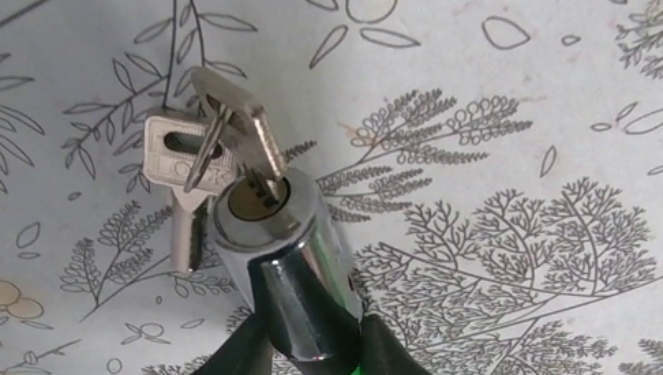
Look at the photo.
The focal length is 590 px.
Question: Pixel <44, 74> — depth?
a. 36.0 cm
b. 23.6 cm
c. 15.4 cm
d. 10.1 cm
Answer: d.

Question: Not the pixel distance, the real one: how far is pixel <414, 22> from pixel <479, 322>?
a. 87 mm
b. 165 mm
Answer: a.

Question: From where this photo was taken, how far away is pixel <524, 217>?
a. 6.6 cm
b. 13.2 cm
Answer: b.

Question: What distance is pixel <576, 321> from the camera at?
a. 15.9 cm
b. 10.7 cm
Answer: a.

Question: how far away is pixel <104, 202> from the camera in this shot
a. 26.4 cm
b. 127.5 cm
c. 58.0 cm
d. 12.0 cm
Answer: d.

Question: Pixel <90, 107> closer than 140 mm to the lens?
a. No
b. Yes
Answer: b.

